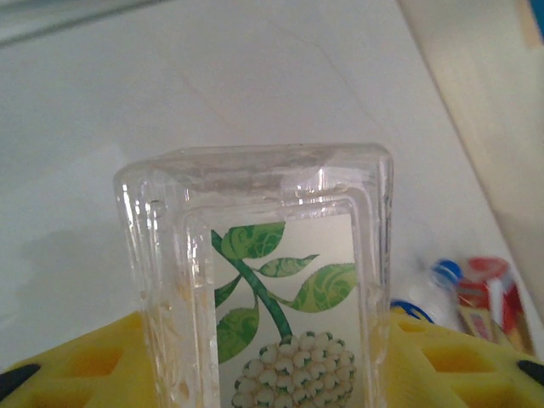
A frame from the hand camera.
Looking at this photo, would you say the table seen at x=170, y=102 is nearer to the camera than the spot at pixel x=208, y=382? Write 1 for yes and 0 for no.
0
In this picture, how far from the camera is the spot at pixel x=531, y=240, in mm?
516 millimeters
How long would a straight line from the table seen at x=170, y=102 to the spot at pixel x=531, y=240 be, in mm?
564 millimeters
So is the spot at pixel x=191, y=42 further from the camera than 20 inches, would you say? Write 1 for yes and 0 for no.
0
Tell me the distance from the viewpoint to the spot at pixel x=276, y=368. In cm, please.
6.5 centimeters
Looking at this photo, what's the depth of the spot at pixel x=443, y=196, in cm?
45.9 centimeters
